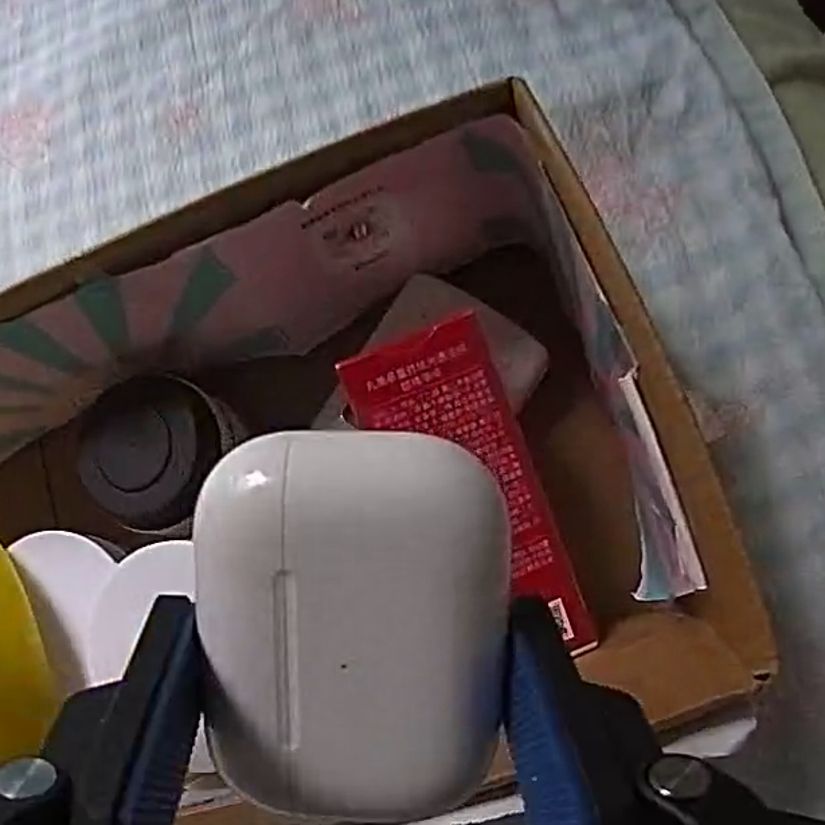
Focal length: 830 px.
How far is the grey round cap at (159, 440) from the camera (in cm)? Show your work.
Actual size: about 5.3 cm
Edge pixels: (97, 503), (205, 395)
Apparent size = sqrt((205 - 97)^2 + (503 - 395)^2) = 153 px
Distance = focal length * actual size / apparent size = 830 * 5.3 / 153 = 28.8 cm
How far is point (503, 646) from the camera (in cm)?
10.8
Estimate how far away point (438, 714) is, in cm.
10.4
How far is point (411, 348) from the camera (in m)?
0.227
